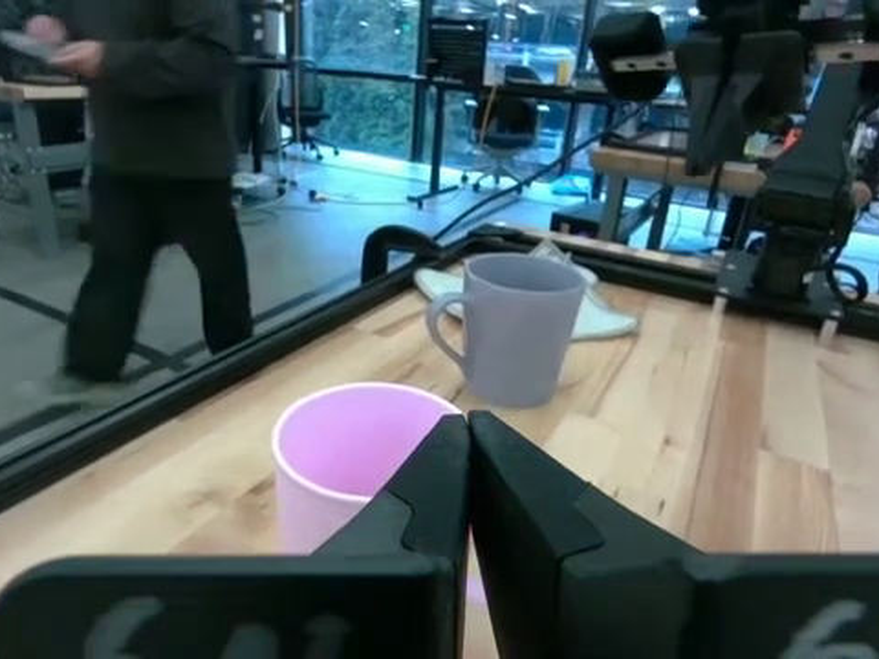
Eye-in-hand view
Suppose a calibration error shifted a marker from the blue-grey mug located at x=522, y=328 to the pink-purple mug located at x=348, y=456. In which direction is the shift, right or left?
Left
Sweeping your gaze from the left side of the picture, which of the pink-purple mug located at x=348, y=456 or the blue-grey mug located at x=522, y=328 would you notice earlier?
The pink-purple mug
